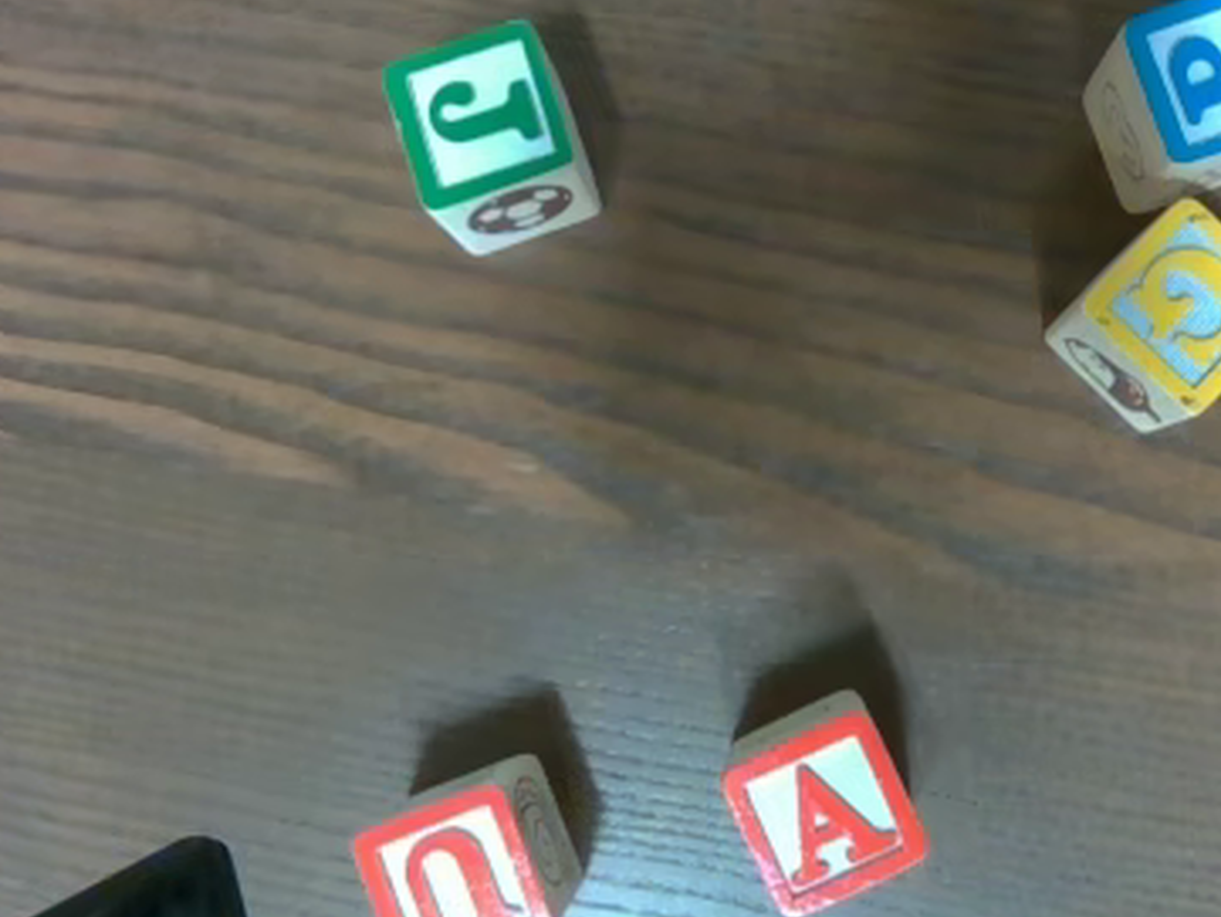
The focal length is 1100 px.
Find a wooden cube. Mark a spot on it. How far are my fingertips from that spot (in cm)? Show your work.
Where the fingertips would meet: pixel (758, 904), depth ≈ 9.5 cm
Wooden cube: pixel (471, 864), depth ≈ 19.8 cm
Forward = object depth − fingertip depth = 19.8 − 9.5 = 10.3 cm
Right of the fingertips ≈ -5.3 cm
Down from the fingertips ≈ 2.9 cm
Straight-line distance = √(forward² + right² + down²) = √(10.3² + (-5.3)² + 2.9²) = 11.9 cm
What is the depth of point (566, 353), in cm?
23.2
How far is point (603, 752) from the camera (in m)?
0.229
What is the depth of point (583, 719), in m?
0.230
